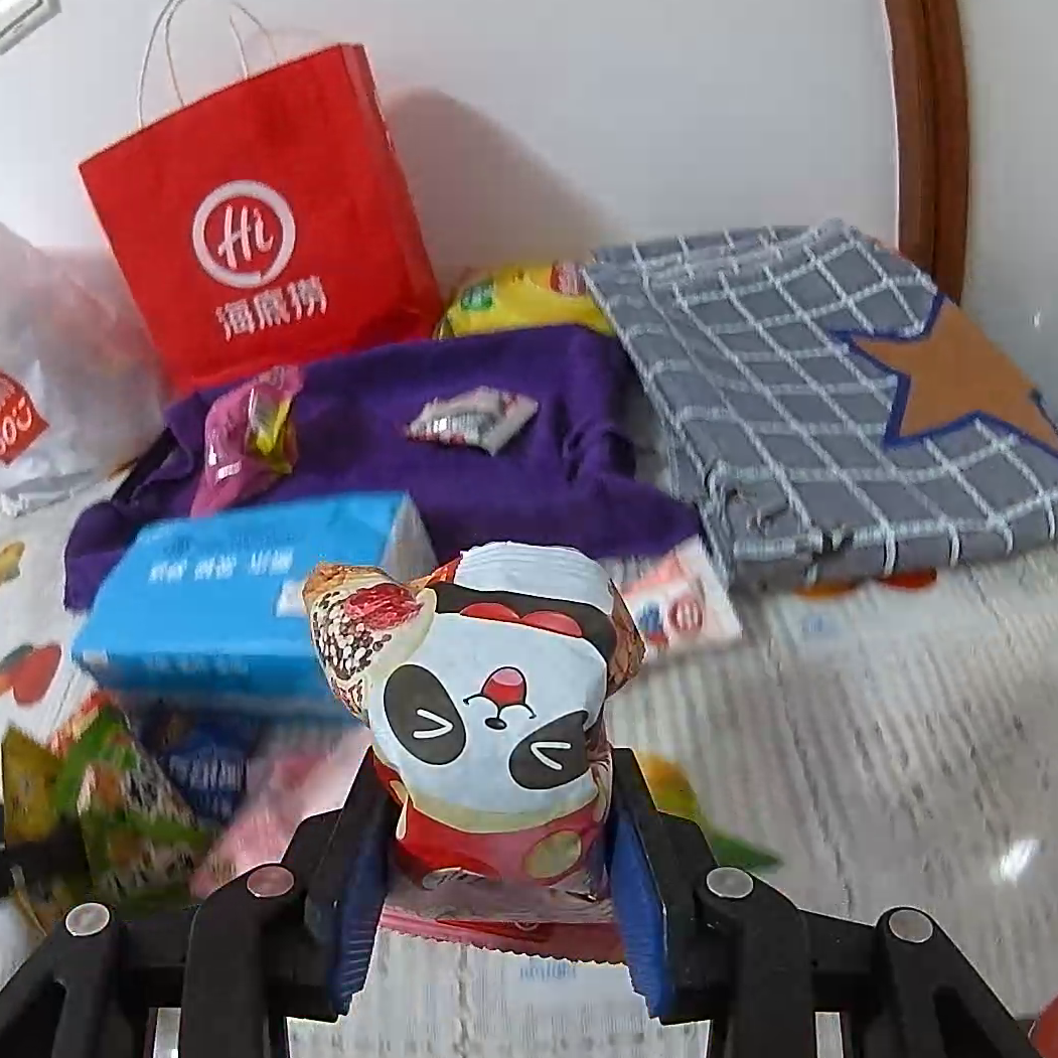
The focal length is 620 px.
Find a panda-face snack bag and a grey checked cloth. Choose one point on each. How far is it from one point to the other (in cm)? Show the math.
Panda-face snack bag: pixel (478, 673), depth ≈ 9.1 cm
Grey checked cloth: pixel (736, 327), depth ≈ 37.2 cm
Gap in the image plane ≈ 26.0 cm
Depth gap = 37.2 - 9.1 = 28.1 cm
Straight-line distance = √(gap in the image plane² + depth gap²) = √(26.0² + 28.1²) = 38.3 cm
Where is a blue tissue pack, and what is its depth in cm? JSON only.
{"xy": [198, 618], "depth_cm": 22.6}
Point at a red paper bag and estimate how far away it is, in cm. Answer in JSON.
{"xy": [261, 228], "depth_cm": 36.2}
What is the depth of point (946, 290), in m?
0.426
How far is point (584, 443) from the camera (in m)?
0.291
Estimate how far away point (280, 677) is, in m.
0.220
